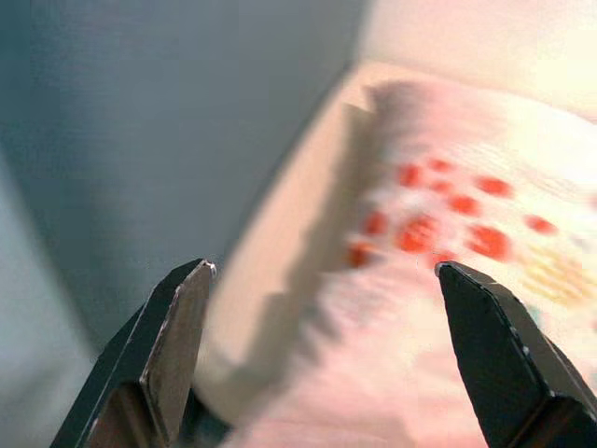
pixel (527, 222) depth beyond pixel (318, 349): 0.06 metres.
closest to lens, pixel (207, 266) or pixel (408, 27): Pixel (207, 266).
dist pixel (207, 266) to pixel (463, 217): 0.28 metres.
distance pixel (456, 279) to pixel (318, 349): 0.18 metres.
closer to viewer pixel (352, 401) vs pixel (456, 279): Pixel (456, 279).
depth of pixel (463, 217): 0.33 metres.
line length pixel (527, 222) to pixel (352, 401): 0.21 metres.
